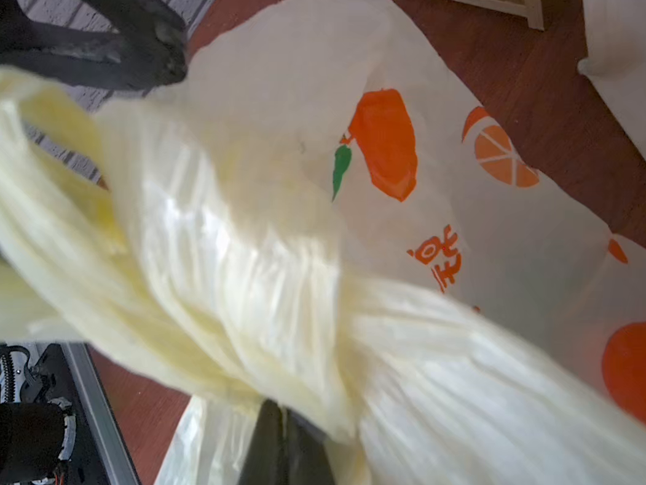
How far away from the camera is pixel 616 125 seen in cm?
26.1

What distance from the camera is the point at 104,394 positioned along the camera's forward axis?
421 millimetres

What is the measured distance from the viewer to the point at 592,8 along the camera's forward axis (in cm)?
20.8

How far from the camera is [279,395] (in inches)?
3.14

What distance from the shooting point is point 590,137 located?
0.266 metres

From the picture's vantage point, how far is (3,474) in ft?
1.168

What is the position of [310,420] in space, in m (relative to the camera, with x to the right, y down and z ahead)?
(-0.003, 0.031, 0.083)

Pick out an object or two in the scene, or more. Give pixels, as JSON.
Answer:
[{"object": "loose knot", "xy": [228, 312]}]

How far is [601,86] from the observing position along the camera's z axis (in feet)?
0.856

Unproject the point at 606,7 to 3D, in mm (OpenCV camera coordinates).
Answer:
(136, -107, 202)

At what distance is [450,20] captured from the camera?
13.19 inches
